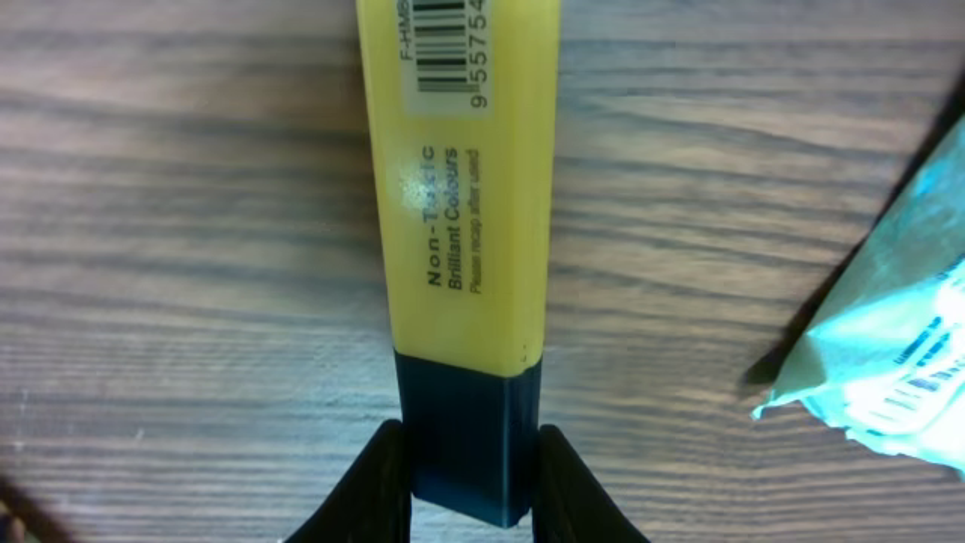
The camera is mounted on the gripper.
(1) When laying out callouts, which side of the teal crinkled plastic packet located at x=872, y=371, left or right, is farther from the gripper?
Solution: Right.
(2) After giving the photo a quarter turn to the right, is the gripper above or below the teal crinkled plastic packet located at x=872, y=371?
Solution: Above.
